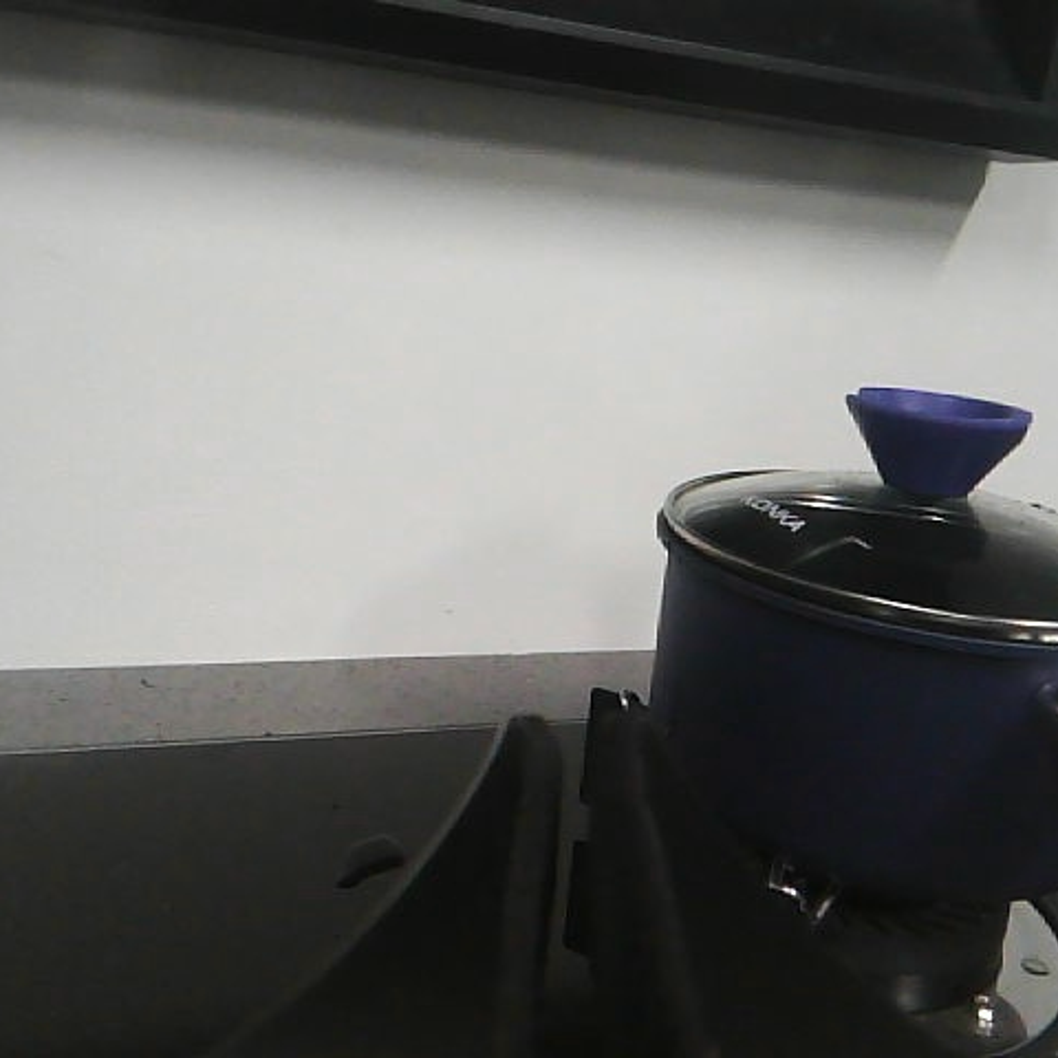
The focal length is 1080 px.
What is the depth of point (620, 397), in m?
0.606
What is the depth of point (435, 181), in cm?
54.6
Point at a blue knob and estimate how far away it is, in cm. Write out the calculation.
Position in the image: (937, 437)
Edges: (862, 436), (1008, 455)
Apparent span = √((1008 − 862)² + (455 − 436)²) = 147 px
True span ≈ 4.6 cm
Distance = focal length × true span ÷ apparent span = 1080 × 4.6 ÷ 147 = 33.8 cm
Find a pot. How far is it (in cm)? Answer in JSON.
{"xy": [867, 706], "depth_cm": 30.0}
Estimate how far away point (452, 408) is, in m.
0.578
